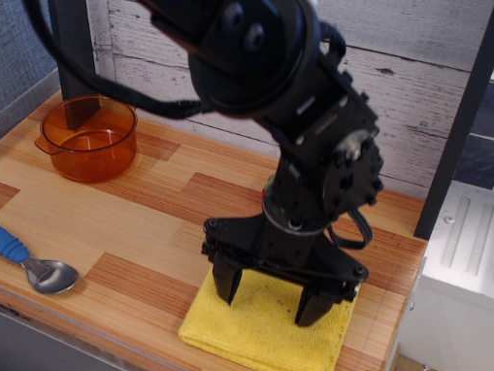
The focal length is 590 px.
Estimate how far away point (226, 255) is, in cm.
37.3
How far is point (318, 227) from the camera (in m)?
0.315
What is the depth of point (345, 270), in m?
0.354
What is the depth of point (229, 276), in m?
0.382
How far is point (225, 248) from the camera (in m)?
0.374
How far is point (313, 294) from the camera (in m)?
0.364
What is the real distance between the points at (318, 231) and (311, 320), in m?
0.096
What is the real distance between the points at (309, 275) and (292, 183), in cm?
9.2
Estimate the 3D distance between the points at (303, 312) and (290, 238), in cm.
7.4
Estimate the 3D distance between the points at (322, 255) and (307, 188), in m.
0.082
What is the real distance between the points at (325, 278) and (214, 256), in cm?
6.9
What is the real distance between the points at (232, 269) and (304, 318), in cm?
6.2
